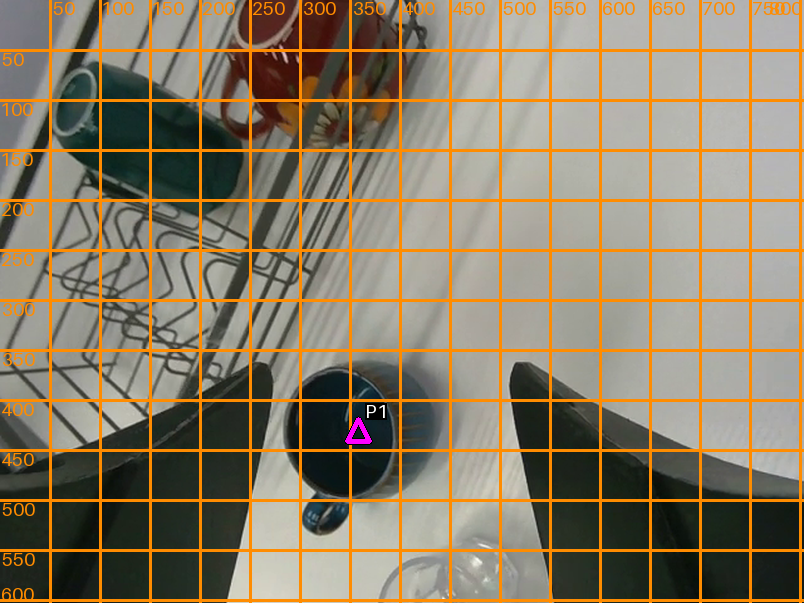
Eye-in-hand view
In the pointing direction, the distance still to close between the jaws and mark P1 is 2.8 inches.
